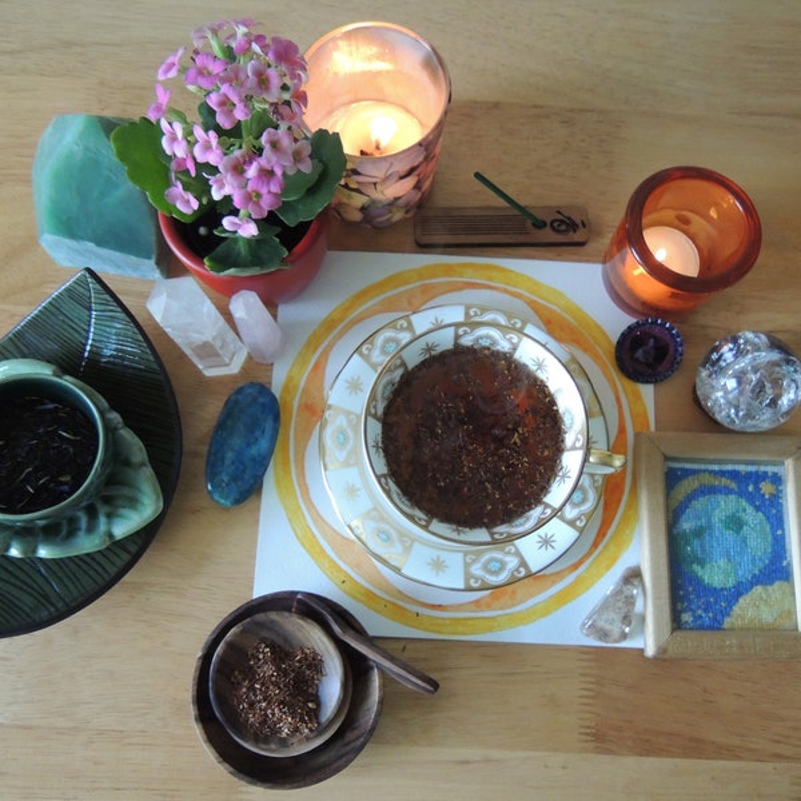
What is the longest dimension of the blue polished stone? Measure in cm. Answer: around 6.3 centimetres
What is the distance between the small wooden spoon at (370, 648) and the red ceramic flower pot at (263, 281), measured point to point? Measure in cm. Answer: around 18.4 centimetres
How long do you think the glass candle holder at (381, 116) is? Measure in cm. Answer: around 10.2 centimetres
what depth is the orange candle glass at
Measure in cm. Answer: around 61.3 centimetres
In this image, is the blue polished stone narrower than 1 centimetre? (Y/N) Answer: N
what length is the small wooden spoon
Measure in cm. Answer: around 7.7 centimetres
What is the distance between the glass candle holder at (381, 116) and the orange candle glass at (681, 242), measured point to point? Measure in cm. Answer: around 16.9 centimetres
